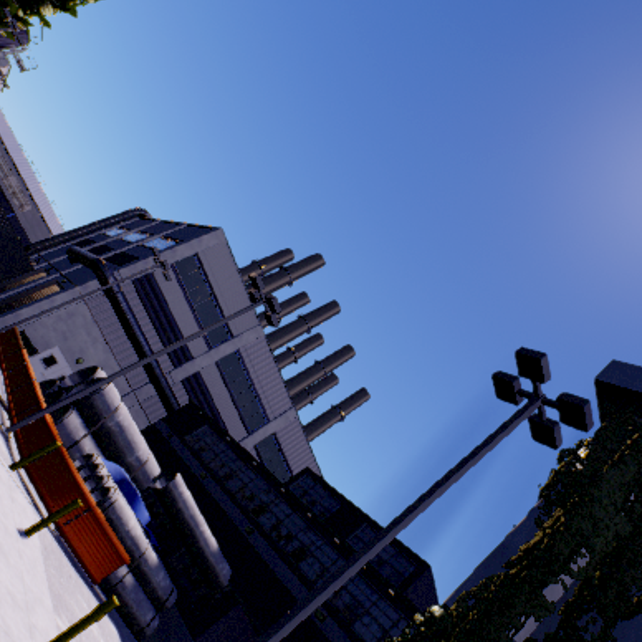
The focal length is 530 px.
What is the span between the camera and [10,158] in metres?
73.1

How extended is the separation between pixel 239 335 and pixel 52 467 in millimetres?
23651

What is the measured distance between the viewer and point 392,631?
18.2m

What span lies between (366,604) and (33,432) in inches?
516

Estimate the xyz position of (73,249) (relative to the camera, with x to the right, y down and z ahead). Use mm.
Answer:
(-18204, -5623, 42733)

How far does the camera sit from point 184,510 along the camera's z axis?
69.3 feet

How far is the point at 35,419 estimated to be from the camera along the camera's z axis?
1965 centimetres

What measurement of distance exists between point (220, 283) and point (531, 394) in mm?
31816

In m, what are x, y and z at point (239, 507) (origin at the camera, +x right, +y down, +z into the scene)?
(-3.64, 8.75, 26.53)

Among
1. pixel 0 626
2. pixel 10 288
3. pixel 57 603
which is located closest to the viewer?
pixel 0 626

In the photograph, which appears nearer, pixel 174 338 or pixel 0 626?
pixel 0 626

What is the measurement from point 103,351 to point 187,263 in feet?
26.0

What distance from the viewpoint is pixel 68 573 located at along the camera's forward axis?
16.6 metres

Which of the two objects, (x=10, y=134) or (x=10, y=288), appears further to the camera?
(x=10, y=134)

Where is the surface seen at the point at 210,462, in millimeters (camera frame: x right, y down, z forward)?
(-5805, 7722, 31018)

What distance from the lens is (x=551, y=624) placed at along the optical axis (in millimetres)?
7318

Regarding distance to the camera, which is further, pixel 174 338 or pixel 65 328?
pixel 174 338

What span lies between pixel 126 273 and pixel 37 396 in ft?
52.2

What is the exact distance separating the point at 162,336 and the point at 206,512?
1562cm

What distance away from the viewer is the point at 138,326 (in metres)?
36.9

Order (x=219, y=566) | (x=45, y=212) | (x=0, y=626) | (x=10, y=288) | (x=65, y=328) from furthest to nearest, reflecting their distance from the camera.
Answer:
(x=45, y=212) > (x=10, y=288) > (x=65, y=328) > (x=219, y=566) > (x=0, y=626)

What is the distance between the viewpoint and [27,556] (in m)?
12.5

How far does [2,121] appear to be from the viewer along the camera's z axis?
7833 cm
